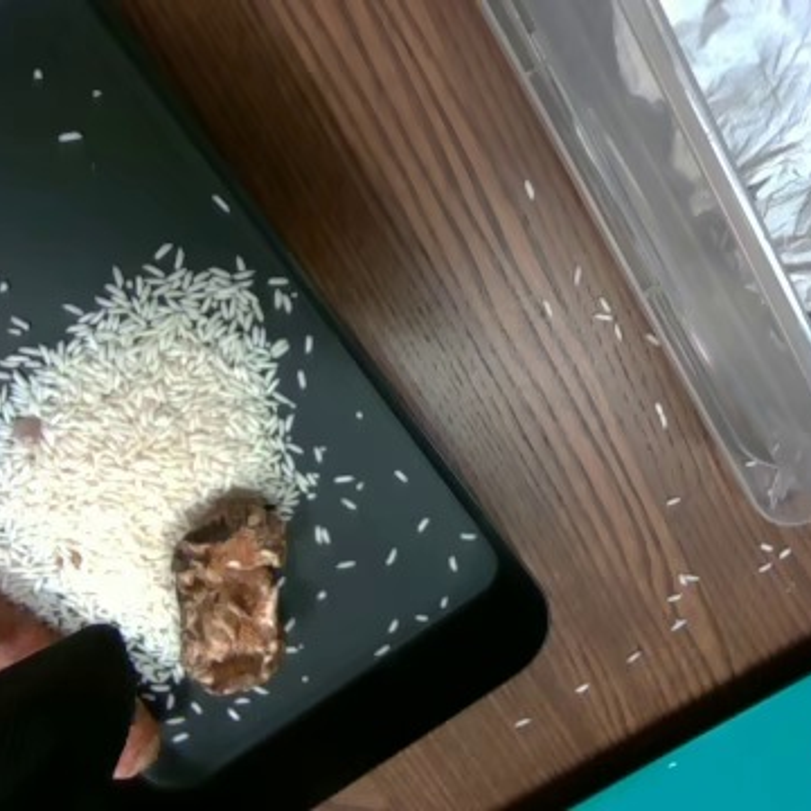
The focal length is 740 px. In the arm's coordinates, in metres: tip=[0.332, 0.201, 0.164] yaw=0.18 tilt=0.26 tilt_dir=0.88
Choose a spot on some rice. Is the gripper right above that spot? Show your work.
Rice: at (154, 429)
Spot straight below the gripper: (384, 366)
Error right in the picture ≈ -0.077 m
Error up in the picture ≈ -0.016 m
Picture right, in the arm's axes = (cos(yaw), sin(yaw)) = (cos(0.18), sin(0.18)) = (0.984, 0.179)
Picture up, in the arm's axes = (-sin(yaw), cos(yaw)) = (-0.179, 0.984)
Move = error right × picture right + error up × picture up = -0.077 × (0.984, 0.179) + (-0.016) × (-0.179, 0.984) = (-0.073, -0.030) m
Goal = tip + move = (0.332, 0.201) + (-0.073, -0.030) = (0.259, 0.171) m
Length of the move = √((-0.073)² + (-0.030)²) = 0.079 m
Lined up (within 0.02 m)? 0.079 ≥ 0.02, so no
